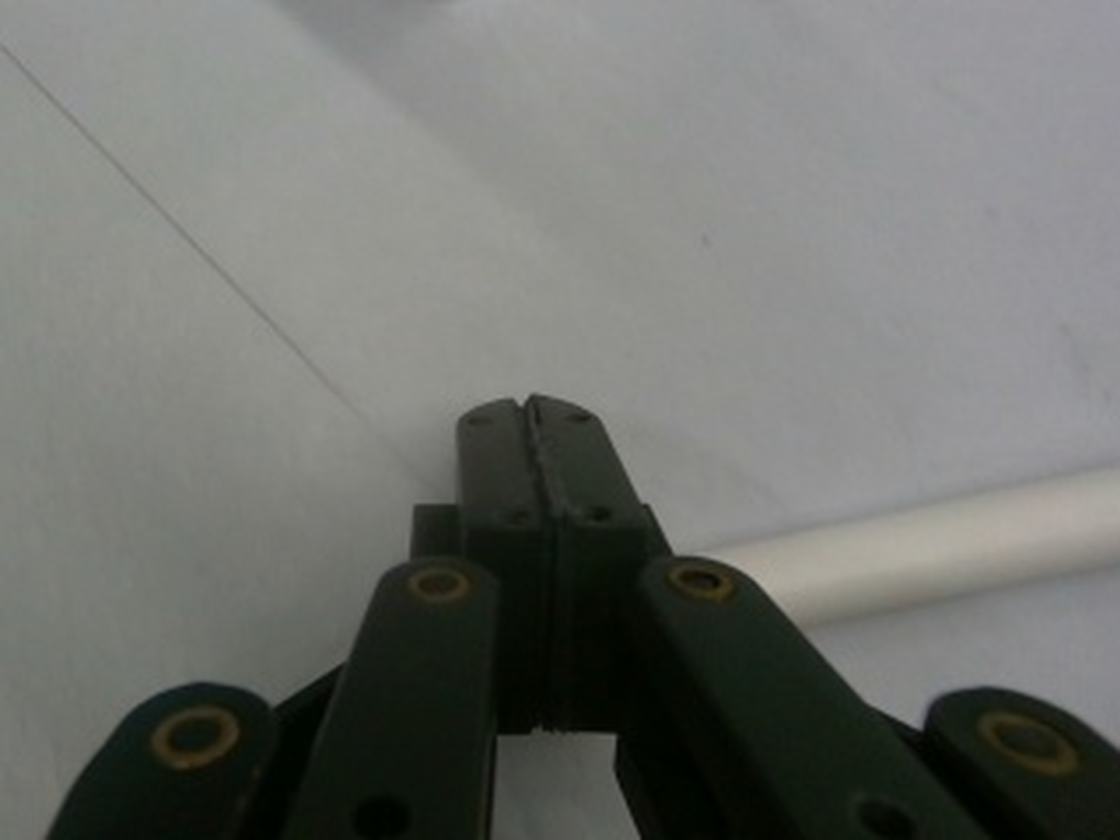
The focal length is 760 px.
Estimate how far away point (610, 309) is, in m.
0.123
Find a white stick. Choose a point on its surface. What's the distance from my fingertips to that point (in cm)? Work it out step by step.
Where the fingertips would meet: at (513, 463), depth ≈ 11.2 cm
White stick: at (1100, 516), depth ≈ 11.1 cm
Ahead = object depth - fingertip depth = 11.1 - 11.2 = -0.1 cm
Right of the fingertips ≈ 8.6 cm
Down from the fingertips ≈ 0.8 cm
Total distance = sqrt(ahead^2 + right^2 + down^2) = sqrt((-0.1)^2 + 8.6^2 + 0.8^2) = 8.6 cm
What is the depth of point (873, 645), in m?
0.107
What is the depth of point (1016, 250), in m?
0.122
